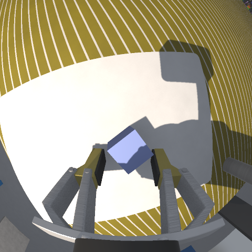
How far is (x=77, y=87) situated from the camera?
12.1 centimetres

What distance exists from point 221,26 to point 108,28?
0.23 metres

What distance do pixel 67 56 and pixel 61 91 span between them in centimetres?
4.1

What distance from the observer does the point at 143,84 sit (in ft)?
0.43

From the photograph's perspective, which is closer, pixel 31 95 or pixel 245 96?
pixel 31 95

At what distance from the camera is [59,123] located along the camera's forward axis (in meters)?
0.12

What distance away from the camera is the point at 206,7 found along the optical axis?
126 millimetres

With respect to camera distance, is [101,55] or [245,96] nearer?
[101,55]

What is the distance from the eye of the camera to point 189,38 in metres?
0.13

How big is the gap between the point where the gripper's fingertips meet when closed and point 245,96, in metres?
0.26

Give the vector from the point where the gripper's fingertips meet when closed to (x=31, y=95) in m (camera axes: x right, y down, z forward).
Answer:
(-0.117, -0.067, -0.012)

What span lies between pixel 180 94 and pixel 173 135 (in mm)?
52

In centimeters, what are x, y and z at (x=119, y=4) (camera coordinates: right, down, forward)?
(-1.6, -17.2, 11.2)

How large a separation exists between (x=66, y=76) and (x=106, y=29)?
0.07 m

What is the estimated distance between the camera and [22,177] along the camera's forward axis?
0.397 ft

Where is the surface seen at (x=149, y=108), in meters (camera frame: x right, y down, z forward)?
(0.027, -0.019, 0.134)

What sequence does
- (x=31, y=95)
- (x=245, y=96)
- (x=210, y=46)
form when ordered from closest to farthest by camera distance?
(x=31, y=95), (x=210, y=46), (x=245, y=96)

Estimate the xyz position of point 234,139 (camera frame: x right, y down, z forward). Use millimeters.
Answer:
(205, 27, 163)

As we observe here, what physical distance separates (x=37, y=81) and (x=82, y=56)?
0.06 metres

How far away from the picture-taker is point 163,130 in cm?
13.9

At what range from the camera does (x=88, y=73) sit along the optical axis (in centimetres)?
12.1

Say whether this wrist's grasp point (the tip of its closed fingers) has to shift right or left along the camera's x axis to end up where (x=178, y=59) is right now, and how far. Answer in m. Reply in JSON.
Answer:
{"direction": "right", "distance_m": 0.065}

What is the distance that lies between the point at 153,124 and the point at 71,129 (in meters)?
0.09

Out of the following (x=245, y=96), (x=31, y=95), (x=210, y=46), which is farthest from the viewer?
(x=245, y=96)

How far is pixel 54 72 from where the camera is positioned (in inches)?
4.53
